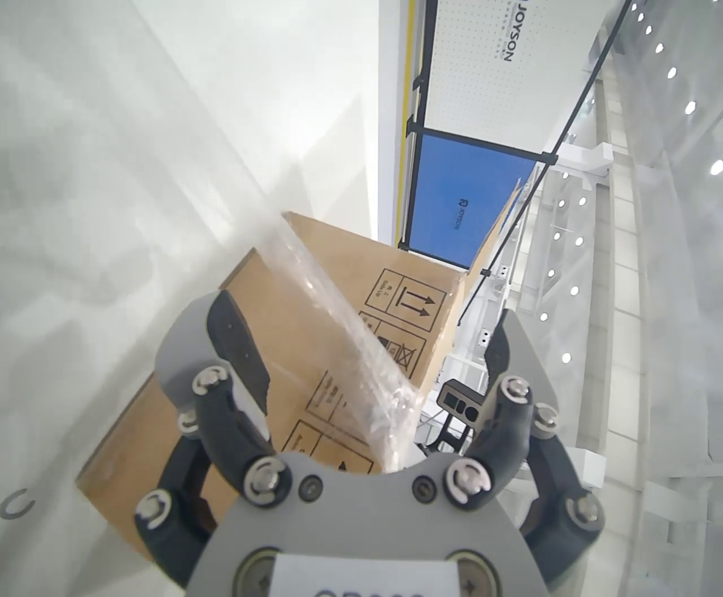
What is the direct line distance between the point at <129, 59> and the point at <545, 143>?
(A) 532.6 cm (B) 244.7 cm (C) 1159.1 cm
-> B
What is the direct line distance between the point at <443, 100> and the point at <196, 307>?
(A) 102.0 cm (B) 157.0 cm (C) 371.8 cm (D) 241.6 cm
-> D
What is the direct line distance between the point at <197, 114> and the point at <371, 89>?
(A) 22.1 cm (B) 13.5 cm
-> A
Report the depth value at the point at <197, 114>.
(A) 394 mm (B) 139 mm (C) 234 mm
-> B
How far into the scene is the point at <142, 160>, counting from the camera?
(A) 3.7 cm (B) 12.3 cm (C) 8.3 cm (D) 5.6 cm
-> B
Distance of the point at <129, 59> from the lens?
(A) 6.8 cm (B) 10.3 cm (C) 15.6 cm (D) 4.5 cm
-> B
